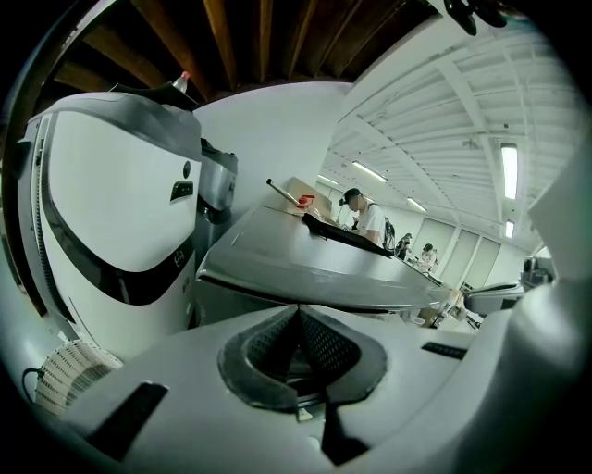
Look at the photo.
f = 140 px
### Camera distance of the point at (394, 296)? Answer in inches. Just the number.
6.4

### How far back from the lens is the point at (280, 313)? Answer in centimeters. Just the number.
9.0

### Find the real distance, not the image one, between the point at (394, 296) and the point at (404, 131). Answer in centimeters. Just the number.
275.9

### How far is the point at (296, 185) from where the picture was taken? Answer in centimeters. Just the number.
139.5

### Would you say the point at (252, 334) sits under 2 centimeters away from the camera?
no

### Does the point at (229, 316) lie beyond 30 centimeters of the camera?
no

